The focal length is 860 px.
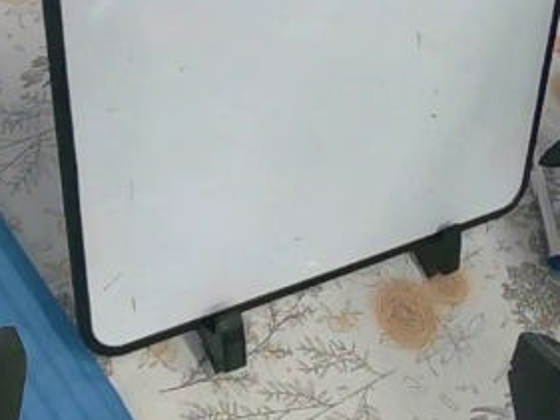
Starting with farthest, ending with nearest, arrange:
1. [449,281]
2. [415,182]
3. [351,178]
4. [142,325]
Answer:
1. [449,281]
2. [415,182]
3. [351,178]
4. [142,325]

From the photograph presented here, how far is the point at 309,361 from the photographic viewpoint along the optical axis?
0.46 metres

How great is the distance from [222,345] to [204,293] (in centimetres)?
2.7

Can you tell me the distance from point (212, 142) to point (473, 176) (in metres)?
0.19

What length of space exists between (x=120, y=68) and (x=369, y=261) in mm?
197

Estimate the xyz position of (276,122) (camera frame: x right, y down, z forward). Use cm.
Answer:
(-0.2, -4.0, 40.0)

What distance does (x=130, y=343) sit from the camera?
1.321ft

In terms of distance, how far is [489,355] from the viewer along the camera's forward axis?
1.681ft

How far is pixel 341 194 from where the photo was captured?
17.47 inches

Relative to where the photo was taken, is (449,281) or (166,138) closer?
(166,138)

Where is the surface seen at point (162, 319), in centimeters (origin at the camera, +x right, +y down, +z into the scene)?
(-5.6, 5.2, 40.7)

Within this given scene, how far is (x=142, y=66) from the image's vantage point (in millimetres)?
347

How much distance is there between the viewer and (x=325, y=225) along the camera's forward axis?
1.463 ft

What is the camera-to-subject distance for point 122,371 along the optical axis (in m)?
0.42

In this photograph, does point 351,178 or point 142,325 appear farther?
point 351,178

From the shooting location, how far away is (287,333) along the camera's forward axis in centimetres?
46.8

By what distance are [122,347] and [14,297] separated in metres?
0.06

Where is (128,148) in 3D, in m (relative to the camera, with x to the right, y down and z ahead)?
(-0.063, -0.026, 0.360)

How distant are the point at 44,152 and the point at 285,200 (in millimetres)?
142

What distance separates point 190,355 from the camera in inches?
17.26

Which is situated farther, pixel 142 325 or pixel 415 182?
pixel 415 182

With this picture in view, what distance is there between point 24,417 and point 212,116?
158 millimetres

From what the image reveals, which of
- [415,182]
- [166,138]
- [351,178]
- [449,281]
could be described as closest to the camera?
[166,138]
